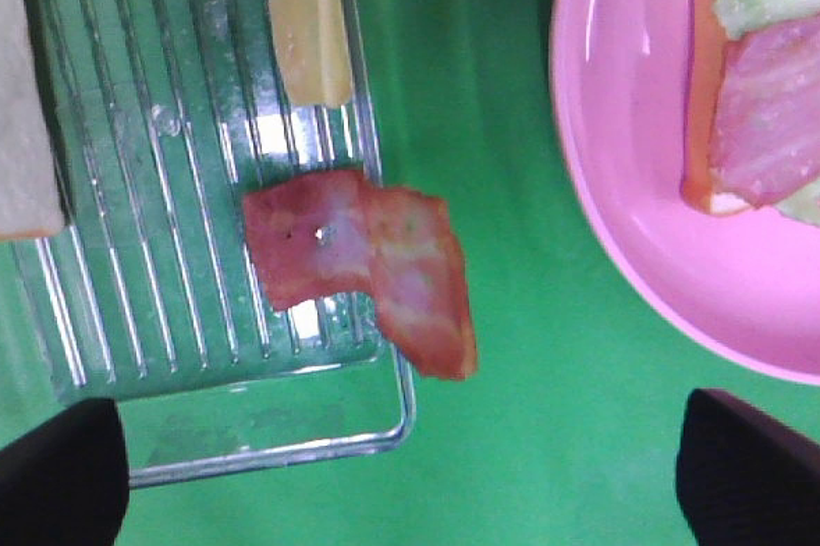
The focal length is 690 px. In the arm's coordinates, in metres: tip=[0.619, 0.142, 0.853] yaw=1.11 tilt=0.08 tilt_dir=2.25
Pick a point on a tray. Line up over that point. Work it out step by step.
Tray: at (171, 117)
Going straight down, the gripper lands at: (390, 324)
Offset right in the image ≈ -0.069 m
Offset up in the image ≈ 0.045 m
Image right, in the arm's axes = (cos(yaw), sin(yaw)) = (cos(1.11), sin(1.11)) = (0.445, 0.896)
Image up, in the arm's axes = (-sin(yaw), cos(yaw)) = (-0.896, 0.445)
Move = offset right × image right + offset up × image up = -0.069 × (0.445, 0.896) + 0.045 × (-0.896, 0.445) = (-0.071, -0.042) m
Target = tip + move = (0.619, 0.142) + (-0.071, -0.042) = (0.548, 0.100) m
Length of the move = √((-0.071)² + (-0.042)²) = 0.082 m
Lined up already (within 0.02 m)? 0.082 ≥ 0.02, so no
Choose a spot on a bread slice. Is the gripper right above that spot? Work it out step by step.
Bread slice: at (10, 201)
Going straight down, the gripper lands at: (390, 324)
Offset right in the image ≈ -0.107 m
Offset up in the image ≈ 0.023 m
Image right, in the arm's axes = (cos(yaw), sin(yaw)) = (cos(1.11), sin(1.11)) = (0.445, 0.896)
Image up, in the arm's axes = (-sin(yaw), cos(yaw)) = (-0.896, 0.445)
Move = offset right × image right + offset up × image up = -0.107 × (0.445, 0.896) + 0.023 × (-0.896, 0.445) = (-0.068, -0.086) m
Target = tip + move = (0.619, 0.142) + (-0.068, -0.086) = (0.551, 0.056) m
Length of the move = √((-0.068)² + (-0.086)²) = 0.110 m
Lined up (within 0.02 m)? 0.110 ≥ 0.02, so no
